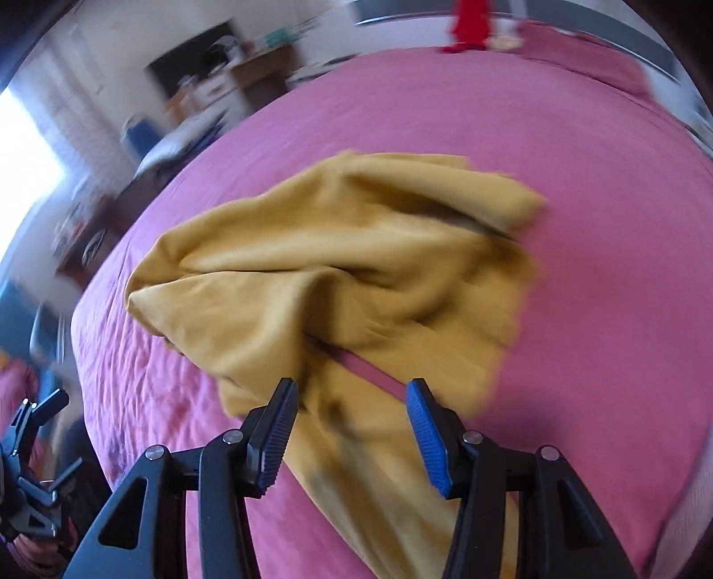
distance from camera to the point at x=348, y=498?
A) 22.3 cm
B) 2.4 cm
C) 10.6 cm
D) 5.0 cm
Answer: C) 10.6 cm
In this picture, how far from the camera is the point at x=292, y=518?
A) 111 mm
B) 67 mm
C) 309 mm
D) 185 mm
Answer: A) 111 mm
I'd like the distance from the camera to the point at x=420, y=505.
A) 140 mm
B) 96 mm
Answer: B) 96 mm
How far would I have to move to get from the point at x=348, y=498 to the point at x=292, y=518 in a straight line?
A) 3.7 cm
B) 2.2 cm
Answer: A) 3.7 cm
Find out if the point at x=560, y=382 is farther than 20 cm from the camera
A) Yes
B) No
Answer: B) No
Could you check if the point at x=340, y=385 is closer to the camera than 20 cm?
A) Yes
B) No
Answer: A) Yes
